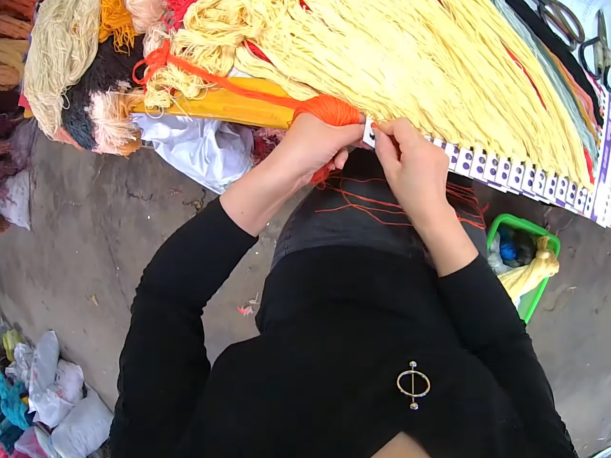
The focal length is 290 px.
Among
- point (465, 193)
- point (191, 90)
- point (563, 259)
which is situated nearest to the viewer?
point (191, 90)

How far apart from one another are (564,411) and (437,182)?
2004mm

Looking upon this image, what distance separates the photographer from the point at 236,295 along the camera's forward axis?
116.5cm

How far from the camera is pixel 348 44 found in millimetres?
300

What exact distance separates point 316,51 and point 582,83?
0.41 meters

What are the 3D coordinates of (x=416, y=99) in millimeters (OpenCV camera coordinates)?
(123, -155, 304)

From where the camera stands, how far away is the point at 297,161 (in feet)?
0.91

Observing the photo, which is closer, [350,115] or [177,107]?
[350,115]

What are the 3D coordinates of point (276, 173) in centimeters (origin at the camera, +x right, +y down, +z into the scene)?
(-2.9, -5.2, 27.5)

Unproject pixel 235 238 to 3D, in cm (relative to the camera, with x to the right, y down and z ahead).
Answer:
(-8.2, 1.1, 33.5)

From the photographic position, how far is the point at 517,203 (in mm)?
890

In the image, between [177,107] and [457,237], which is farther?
[177,107]

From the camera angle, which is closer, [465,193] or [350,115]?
[350,115]

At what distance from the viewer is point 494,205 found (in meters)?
0.91

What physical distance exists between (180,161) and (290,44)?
69.5 centimetres

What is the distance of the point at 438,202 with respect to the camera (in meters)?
0.30

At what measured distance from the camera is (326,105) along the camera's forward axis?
28.9 centimetres

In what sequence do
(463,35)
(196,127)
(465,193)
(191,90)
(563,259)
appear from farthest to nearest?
1. (563,259)
2. (196,127)
3. (465,193)
4. (191,90)
5. (463,35)

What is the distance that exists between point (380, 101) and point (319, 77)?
0.08 meters

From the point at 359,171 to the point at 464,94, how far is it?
0.22m

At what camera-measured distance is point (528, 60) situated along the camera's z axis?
24.4 centimetres

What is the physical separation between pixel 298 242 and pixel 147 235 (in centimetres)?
101.9

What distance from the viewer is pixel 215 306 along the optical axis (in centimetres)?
118.7
